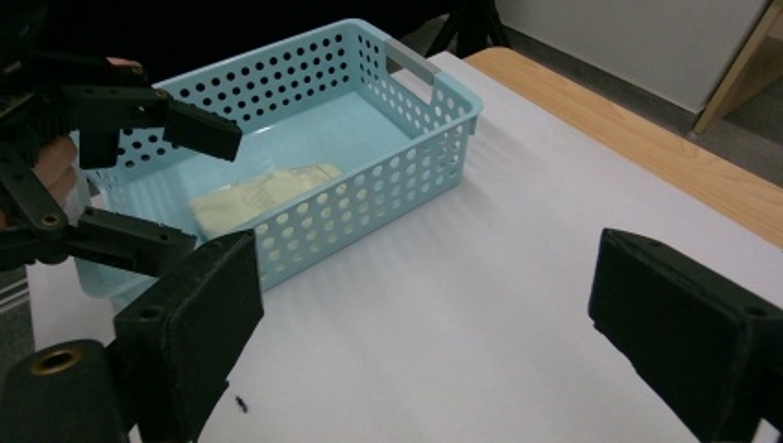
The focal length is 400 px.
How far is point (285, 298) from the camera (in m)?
0.307
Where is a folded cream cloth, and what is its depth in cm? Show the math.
Position in the image: (263, 196)
Edges: (199, 220), (330, 164)
Size in pixels = sqrt((330 - 199)^2 + (220 - 164)^2) = 142 px
Real size ≈ 12.0 cm
Depth = focal length * real size / size in pixels = 400 * 12.0 / 142 = 33.8 cm
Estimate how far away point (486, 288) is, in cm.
29.8
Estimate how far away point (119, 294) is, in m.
0.224
